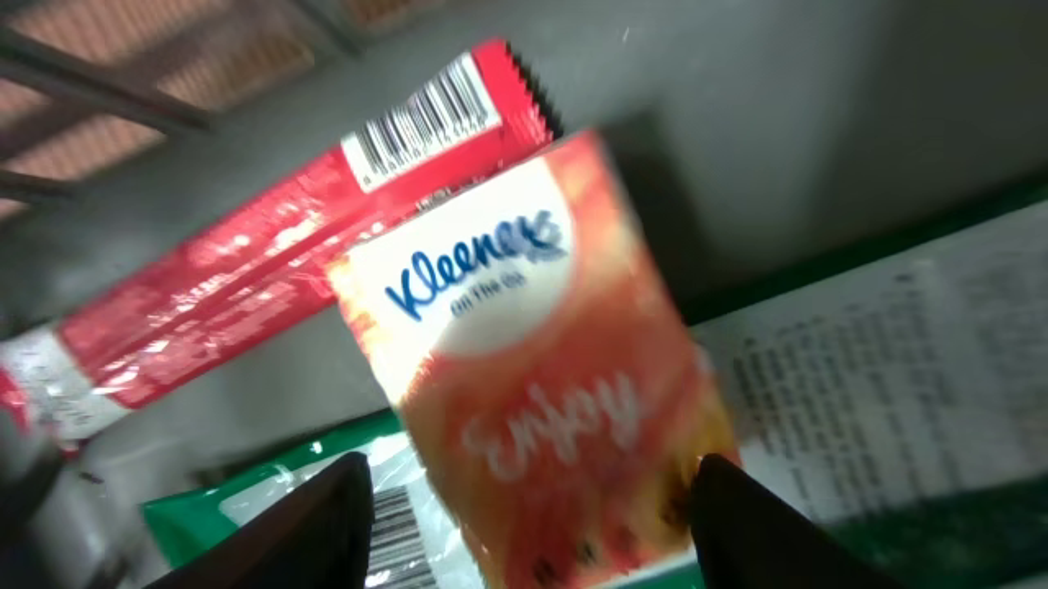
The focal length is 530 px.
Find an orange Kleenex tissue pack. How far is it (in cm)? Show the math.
Position in the image: (544, 373)
Edges: (416, 445), (678, 318)
Apparent size = √((678 − 416)² + (445 − 318)²) = 291 px
Real size ≈ 5.0 cm
Distance from the camera = focal length × real size ÷ apparent size = 530 × 5.0 ÷ 291 = 9.1 cm
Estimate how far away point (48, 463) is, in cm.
14.0
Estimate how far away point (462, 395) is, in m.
0.09
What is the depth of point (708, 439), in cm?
8.8
